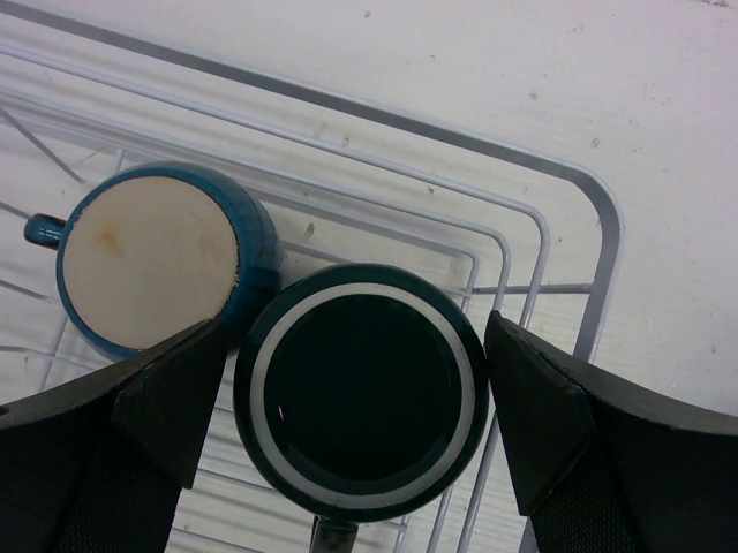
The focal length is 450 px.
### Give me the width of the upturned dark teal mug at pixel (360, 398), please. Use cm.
7.7 cm

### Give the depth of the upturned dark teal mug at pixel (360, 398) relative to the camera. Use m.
0.135 m

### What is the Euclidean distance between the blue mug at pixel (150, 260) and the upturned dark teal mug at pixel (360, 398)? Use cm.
8.8 cm

